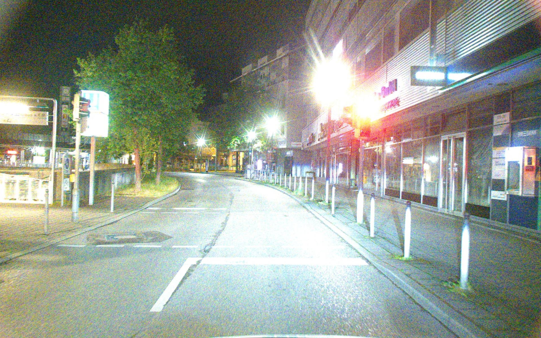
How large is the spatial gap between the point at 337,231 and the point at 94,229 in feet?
18.6

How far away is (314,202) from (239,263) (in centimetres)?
1069

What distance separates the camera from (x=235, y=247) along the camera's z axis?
8520 millimetres

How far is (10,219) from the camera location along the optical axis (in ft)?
38.9

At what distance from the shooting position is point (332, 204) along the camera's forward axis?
17099mm

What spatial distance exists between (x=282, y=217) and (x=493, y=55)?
708 cm

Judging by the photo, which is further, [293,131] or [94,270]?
[293,131]

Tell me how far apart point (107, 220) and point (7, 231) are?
260 cm

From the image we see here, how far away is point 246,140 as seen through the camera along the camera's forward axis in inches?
2094

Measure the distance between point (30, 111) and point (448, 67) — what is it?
13.2m

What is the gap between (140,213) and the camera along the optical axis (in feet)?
46.9

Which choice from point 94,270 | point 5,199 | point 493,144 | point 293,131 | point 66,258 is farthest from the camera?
point 293,131

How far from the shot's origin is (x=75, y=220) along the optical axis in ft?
37.6

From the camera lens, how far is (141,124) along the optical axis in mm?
21251

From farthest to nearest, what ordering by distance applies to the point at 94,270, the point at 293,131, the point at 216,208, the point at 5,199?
1. the point at 293,131
2. the point at 5,199
3. the point at 216,208
4. the point at 94,270

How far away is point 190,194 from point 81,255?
1556 cm

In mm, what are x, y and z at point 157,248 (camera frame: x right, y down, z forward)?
(-2158, 1432, 8343)

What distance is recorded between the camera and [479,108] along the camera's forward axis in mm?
14597

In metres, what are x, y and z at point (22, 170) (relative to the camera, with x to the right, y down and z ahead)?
(-40.04, 0.70, 72.03)

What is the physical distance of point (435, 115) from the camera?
16.7 m

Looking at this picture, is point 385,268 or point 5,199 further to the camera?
point 5,199

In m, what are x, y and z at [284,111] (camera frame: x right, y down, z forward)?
(1.13, -6.27, 54.38)

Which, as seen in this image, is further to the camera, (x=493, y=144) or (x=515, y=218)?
(x=493, y=144)
